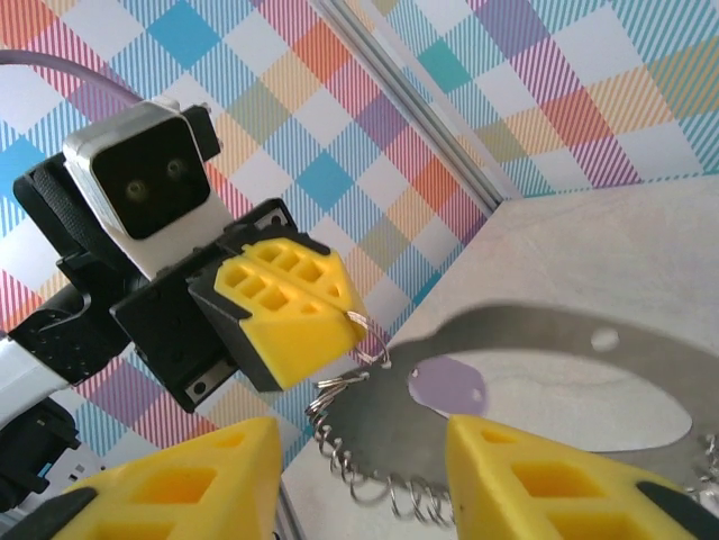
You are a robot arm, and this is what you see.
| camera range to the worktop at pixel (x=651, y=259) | 53.7 centimeters |
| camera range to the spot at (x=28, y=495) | 41.6 centimeters |
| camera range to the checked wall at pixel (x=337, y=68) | 85.6 centimeters |
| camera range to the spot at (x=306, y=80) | 83.6 centimeters |
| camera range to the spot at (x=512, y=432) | 8.0 centimeters |
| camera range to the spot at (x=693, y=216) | 53.7 centimeters |
